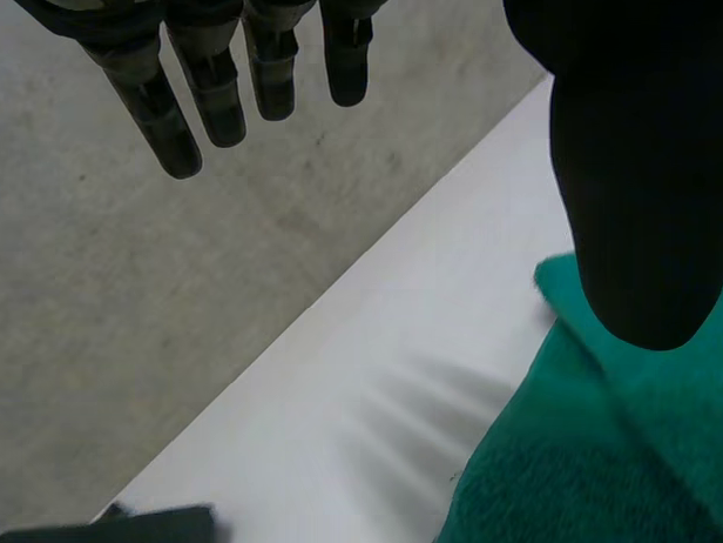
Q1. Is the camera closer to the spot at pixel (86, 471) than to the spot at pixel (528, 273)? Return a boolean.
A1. False

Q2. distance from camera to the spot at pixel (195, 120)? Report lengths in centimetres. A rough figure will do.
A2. 61 cm

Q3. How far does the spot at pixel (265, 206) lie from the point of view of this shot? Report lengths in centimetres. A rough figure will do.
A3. 65 cm

